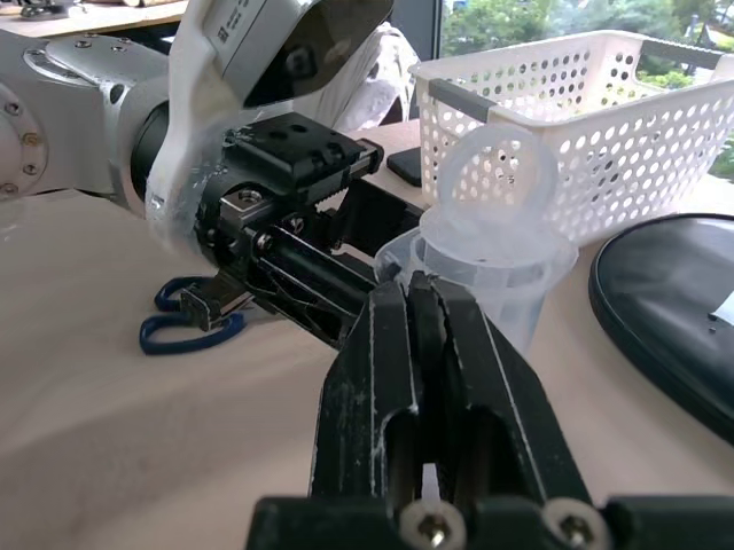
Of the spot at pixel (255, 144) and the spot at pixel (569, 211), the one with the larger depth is the spot at pixel (569, 211).
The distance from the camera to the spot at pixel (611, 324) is 28.7 centimetres.
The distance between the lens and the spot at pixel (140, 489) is 22.9 centimetres.
